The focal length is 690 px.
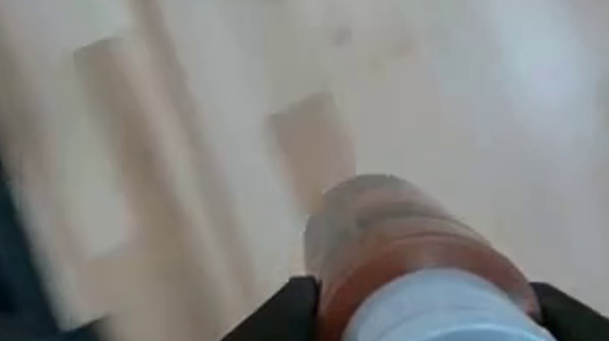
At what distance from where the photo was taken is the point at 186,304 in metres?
0.38

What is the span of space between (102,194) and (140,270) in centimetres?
4.7

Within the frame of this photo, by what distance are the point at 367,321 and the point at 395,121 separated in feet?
0.98

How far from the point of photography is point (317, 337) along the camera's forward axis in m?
0.09

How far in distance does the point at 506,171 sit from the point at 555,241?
4.5 centimetres

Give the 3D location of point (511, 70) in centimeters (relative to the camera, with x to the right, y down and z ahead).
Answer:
(11.2, -5.4, 36.4)

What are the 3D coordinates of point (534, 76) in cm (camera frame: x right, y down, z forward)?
(12.4, -5.0, 36.2)

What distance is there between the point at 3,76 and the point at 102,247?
0.364ft

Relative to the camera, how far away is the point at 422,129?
36.8cm

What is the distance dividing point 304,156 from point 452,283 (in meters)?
0.30

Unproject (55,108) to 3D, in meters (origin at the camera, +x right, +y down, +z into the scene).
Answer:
(-0.137, -0.034, 0.393)

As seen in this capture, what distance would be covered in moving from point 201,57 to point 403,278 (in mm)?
318

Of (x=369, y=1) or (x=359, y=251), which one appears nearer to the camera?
(x=359, y=251)

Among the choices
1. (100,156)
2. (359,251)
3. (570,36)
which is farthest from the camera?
(100,156)

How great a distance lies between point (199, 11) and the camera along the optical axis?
1.267 ft

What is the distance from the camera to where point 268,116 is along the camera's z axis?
37.8 cm

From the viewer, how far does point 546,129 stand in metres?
0.36

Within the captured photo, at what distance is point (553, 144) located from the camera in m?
0.36

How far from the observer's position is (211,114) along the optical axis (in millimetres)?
382

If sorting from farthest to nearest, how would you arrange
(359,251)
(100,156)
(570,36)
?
(100,156), (570,36), (359,251)

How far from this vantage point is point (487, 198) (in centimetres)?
36.2
